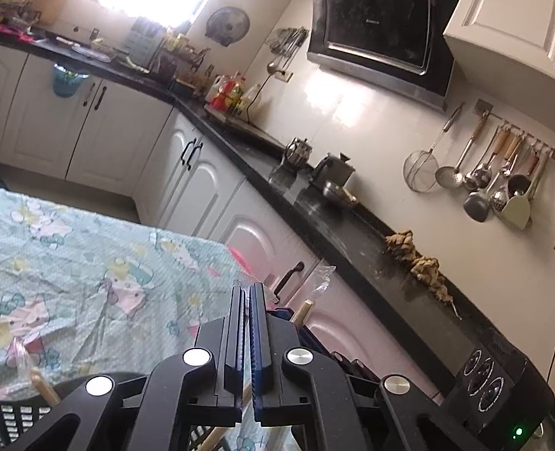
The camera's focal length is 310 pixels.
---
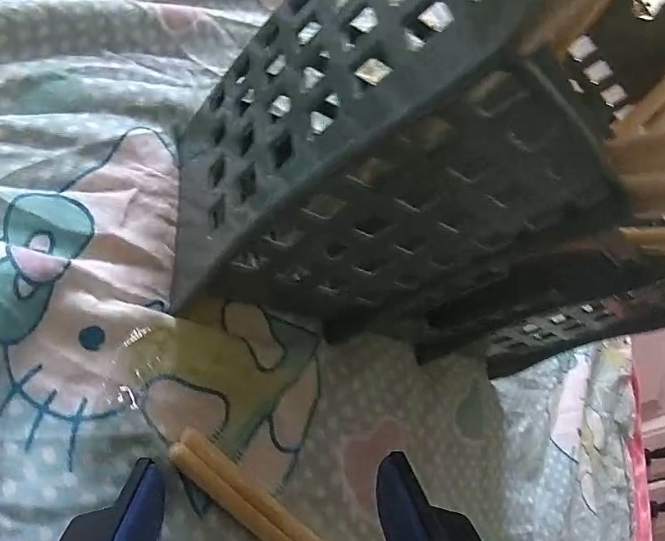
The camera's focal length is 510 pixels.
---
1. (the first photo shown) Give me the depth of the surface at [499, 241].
Its depth is about 85.7 centimeters.
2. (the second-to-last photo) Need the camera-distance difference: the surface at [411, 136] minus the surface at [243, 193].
It's 22.3 centimeters deeper.
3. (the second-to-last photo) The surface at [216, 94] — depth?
Depth: 174.6 centimeters.
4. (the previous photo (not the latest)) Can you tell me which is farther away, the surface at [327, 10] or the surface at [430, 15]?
I'd go with the surface at [327, 10].
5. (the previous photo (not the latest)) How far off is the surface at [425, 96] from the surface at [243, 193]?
Roughly 82.0 centimeters.
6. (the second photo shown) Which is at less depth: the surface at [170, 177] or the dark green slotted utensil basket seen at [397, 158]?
The dark green slotted utensil basket seen at [397, 158] sits closer.
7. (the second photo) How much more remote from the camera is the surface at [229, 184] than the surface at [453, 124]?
by 4.0 centimeters
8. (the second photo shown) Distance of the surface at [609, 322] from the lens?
I'd say 18.5 centimeters.
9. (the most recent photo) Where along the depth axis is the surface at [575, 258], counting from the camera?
It's about 13.3 centimeters away.
